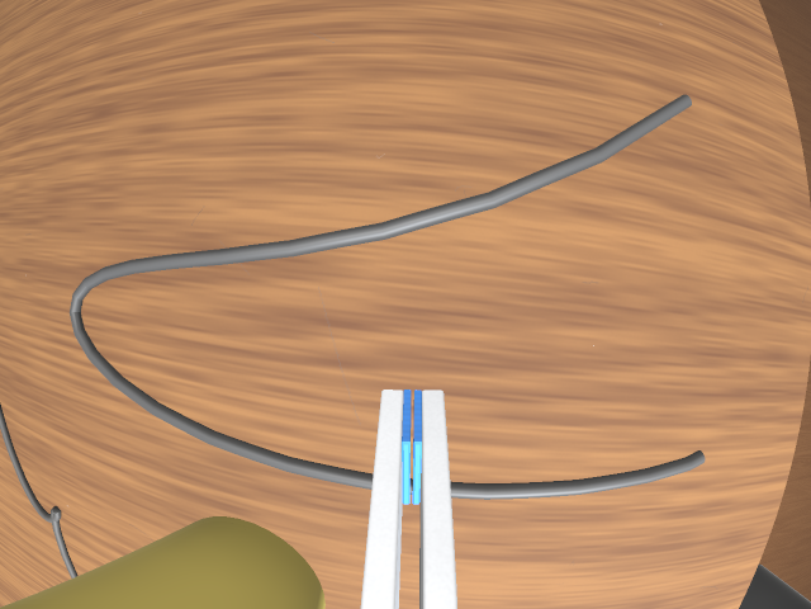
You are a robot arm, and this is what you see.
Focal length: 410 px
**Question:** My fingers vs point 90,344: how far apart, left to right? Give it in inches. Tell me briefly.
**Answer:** To be in line with point 90,344, the fingertips should slide 4.7 inches to the left.

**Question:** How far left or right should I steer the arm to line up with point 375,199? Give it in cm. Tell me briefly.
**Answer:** Taken left-right from the claw, point 375,199 is located 1.1 centimetres to the left.

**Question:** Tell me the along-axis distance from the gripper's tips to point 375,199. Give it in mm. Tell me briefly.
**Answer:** Along the gripper's pointing direction, point 375,199 lies ahead of the fingertips by 46 millimetres.

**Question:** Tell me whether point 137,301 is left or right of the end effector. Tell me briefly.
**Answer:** To bring the tool in line with point 137,301, nudge it left.

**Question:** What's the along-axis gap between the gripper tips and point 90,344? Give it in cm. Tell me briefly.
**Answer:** The approach depth from the fingertips to point 90,344 is about 2.4 centimetres.

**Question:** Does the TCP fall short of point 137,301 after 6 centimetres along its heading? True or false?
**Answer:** false

